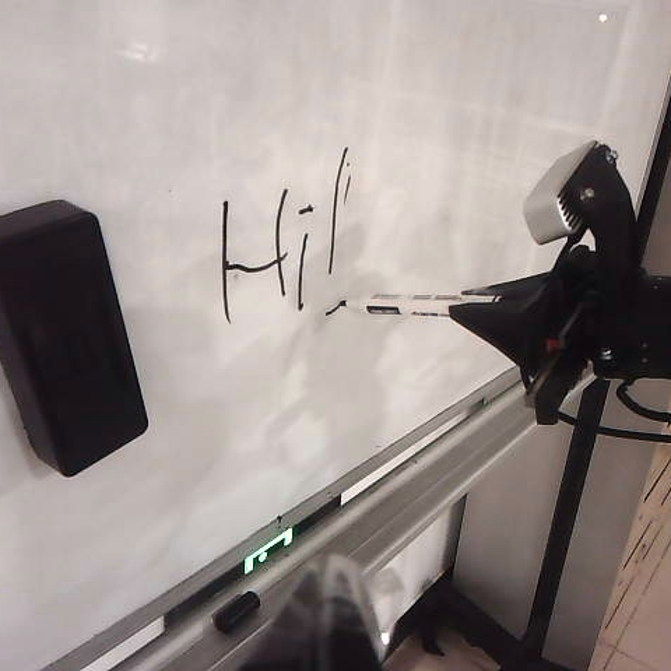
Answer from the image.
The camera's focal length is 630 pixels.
Question: how far r the fingers from the black eraser block @ x=37, y=264
Answer: 0.223 m.

Question: the depth at the marker @ x=380, y=304?
Answer: 0.459 m.

Question: Is the closest approach of the TCP's axis to the marker @ x=380, y=304 within 0.051 m? (yes/no)
Answer: No.

